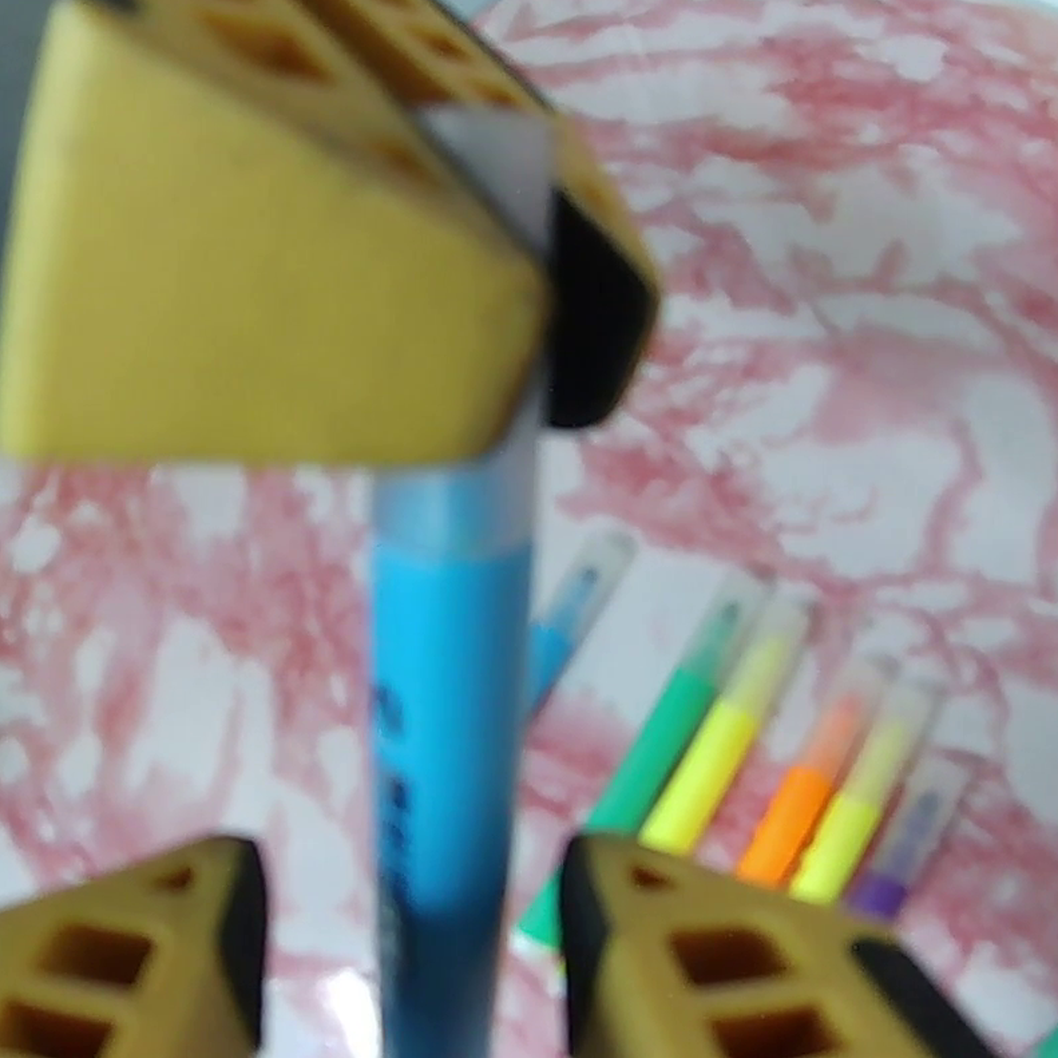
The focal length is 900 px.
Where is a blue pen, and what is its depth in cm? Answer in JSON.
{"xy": [452, 530], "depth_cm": 7.5}
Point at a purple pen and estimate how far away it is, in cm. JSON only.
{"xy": [934, 792], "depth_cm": 19.7}
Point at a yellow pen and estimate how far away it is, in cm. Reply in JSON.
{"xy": [702, 777], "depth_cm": 22.9}
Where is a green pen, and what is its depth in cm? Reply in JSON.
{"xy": [726, 625], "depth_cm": 25.9}
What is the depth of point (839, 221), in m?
0.333
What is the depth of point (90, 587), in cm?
43.3
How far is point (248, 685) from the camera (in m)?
0.347
